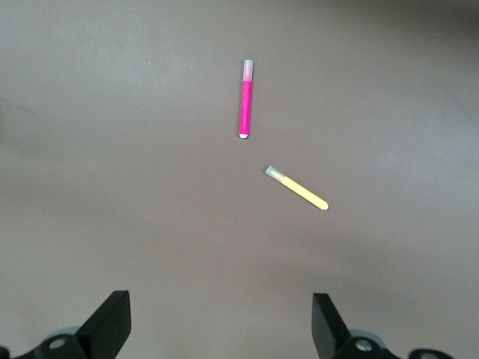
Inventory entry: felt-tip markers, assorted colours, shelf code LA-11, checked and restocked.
In which direction and by how much should the end effector translate sideways to align with the yellow pen at 296,189? Use centimeters. Round it. Say it as you would aloud.
=> Right by eleven centimetres
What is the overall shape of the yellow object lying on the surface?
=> It is long, thin and straight, like a stick.
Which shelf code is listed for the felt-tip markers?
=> Shelf code LA-11
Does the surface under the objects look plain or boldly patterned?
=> It looks plain, with only faint smudges and shading.
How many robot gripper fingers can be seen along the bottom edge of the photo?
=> Two gripper fingers can be seen.
